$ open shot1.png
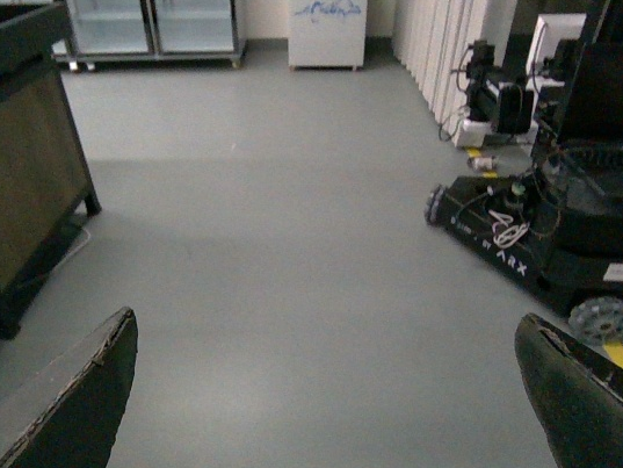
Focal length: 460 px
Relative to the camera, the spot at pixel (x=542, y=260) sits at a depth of 1148 mm.
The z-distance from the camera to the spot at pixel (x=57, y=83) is 1393 mm.
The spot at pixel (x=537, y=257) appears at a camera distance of 1187 mm.
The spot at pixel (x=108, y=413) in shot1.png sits 85 mm from the camera.
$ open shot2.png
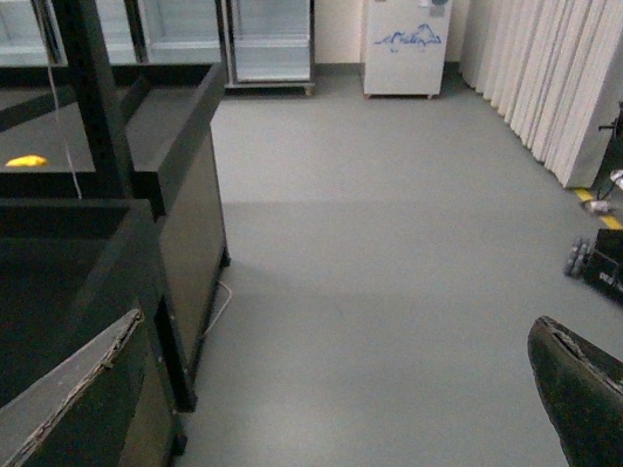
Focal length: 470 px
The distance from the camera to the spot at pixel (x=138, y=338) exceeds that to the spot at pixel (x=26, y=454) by 31 mm.
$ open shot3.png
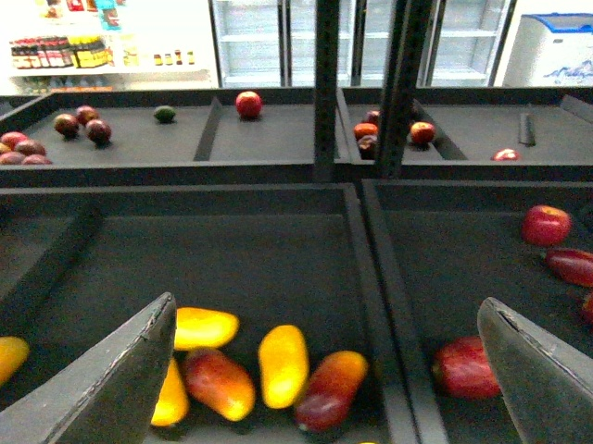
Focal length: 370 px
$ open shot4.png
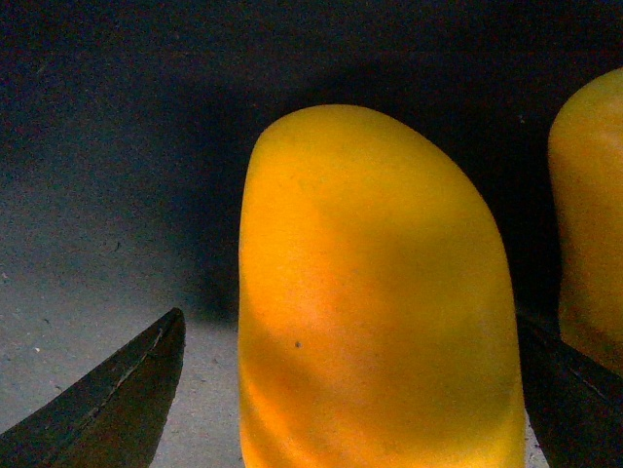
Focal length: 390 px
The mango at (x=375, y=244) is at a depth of 69 mm.
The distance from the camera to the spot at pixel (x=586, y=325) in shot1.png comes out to 1138 mm.
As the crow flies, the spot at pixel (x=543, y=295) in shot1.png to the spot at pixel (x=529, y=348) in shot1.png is 1294 mm.
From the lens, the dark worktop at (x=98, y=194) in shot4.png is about 111 mm away.
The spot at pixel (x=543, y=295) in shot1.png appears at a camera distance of 1252 mm.
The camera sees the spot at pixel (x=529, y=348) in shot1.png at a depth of 98 mm.
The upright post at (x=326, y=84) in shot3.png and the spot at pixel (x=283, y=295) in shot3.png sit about 424 mm from each other.
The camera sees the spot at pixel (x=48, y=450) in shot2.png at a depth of 67 mm.
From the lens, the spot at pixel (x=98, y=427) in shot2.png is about 79 mm away.
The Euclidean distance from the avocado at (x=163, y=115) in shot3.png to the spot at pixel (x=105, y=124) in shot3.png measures 248 mm.
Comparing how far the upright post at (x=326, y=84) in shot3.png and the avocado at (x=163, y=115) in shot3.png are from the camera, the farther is the avocado.
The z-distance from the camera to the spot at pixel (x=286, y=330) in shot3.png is 547 mm.
